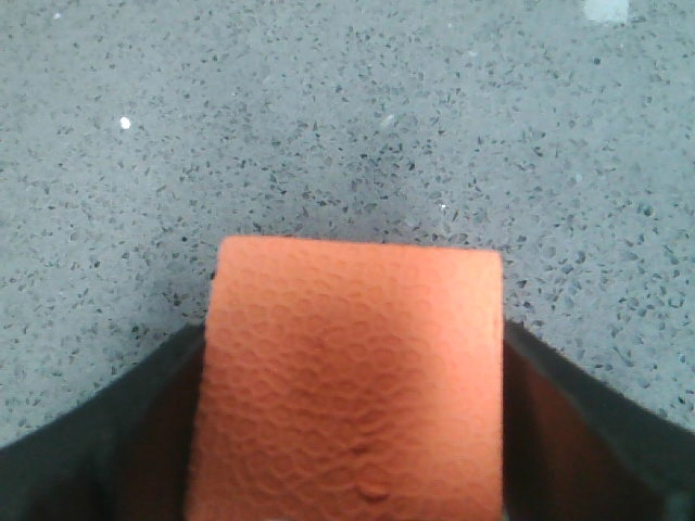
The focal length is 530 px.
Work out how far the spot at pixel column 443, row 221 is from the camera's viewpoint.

I'd estimate 17.4 cm.

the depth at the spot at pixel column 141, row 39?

About 21.5 cm.

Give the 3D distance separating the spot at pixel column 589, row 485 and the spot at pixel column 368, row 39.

My estimate is 16.7 cm.

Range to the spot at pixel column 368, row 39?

That's 20.0 cm.

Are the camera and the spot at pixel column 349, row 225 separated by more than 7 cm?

Yep.

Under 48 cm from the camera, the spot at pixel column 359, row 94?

Yep.

